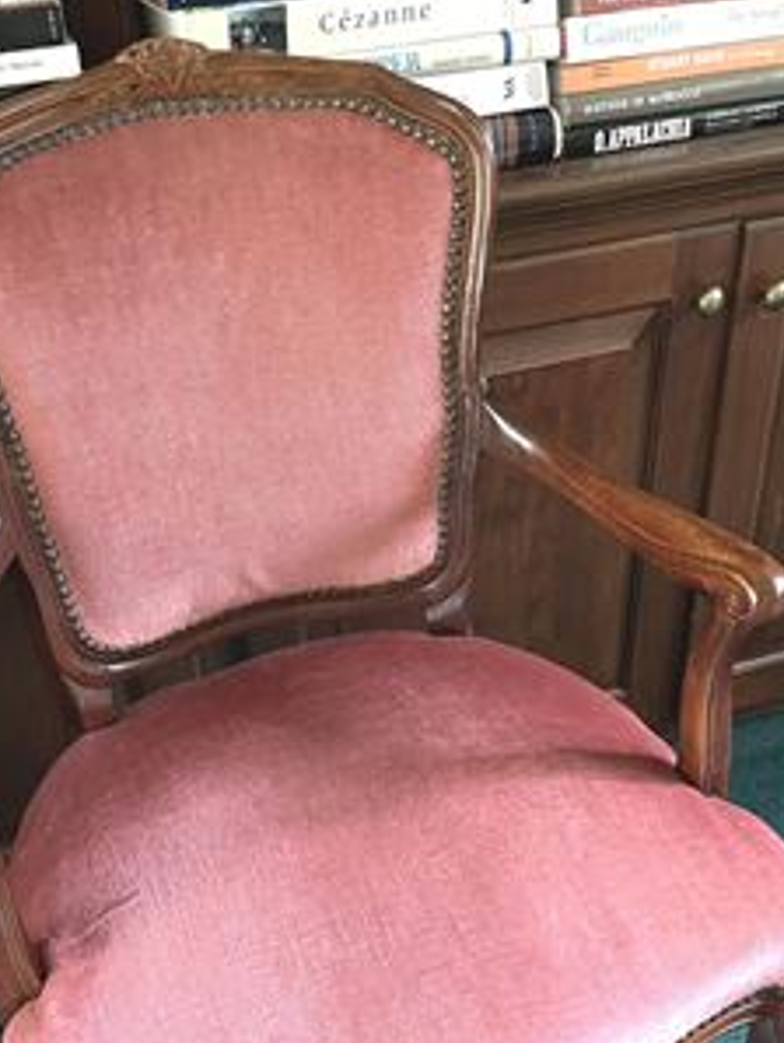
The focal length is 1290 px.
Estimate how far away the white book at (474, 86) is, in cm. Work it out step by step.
Edges: (417, 84), (547, 66)
Real size ≈ 11.5 cm
Apparent size = √((547 − 417)² + (84 − 66)²) = 131 px
Depth = focal length × real size / apparent size = 1290 × 11.5 / 131 = 113.2 cm
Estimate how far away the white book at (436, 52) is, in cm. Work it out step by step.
Edges: (342, 58), (558, 31)
Real size ≈ 18.7 cm
Apparent size = √((558 − 342)² + (58 − 31)²) = 218 px
Depth = focal length × real size / apparent size = 1290 × 18.7 / 218 = 110.7 cm
